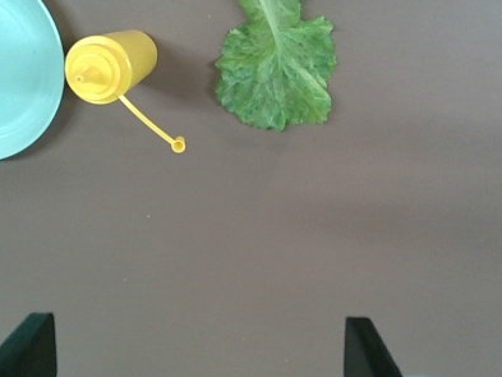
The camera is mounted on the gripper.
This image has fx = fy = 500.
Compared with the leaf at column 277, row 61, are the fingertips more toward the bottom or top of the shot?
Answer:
bottom
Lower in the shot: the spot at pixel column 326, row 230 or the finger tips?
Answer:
the finger tips
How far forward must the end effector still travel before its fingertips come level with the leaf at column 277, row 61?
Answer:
31.2 centimetres
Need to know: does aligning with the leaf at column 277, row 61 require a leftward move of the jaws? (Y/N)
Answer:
N
